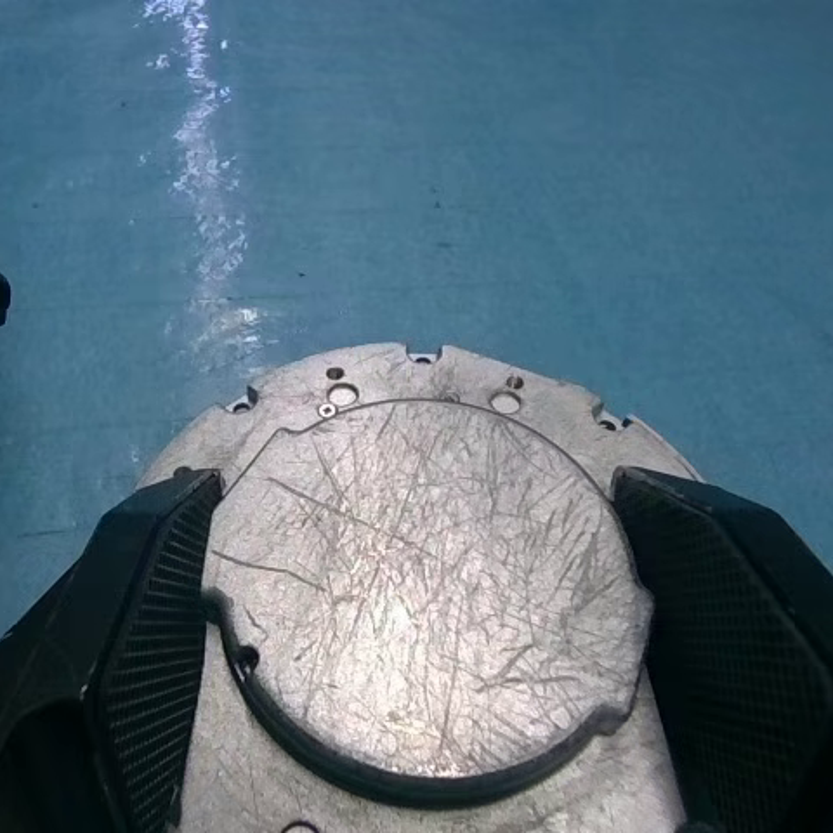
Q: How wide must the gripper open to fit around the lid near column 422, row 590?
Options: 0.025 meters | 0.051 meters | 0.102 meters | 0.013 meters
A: 0.051 meters
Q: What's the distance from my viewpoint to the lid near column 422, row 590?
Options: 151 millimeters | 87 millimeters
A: 87 millimeters
